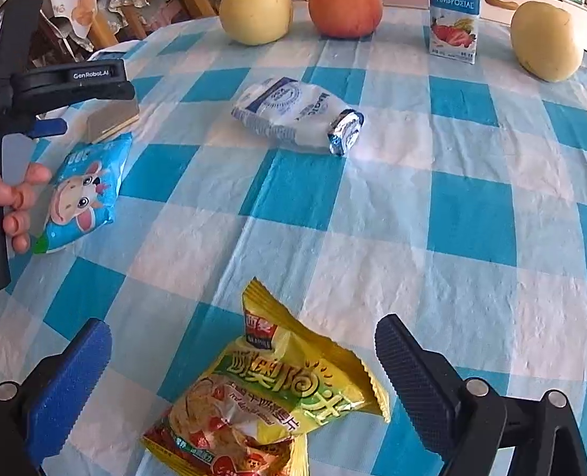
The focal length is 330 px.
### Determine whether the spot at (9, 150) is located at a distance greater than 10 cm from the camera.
yes

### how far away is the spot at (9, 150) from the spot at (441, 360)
It comes to 25.4 cm.

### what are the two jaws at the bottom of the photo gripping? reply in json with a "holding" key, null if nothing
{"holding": null}

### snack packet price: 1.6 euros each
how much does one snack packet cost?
one snack packet costs 1.6 euros.

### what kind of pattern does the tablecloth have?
it has a blue and white checked pattern.

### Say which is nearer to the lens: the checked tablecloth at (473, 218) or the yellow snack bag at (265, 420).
Looks like the yellow snack bag.

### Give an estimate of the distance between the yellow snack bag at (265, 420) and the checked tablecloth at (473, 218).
14.9 cm

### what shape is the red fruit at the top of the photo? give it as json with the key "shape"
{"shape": "round"}

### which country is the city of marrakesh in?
marrakesh is in morocco.

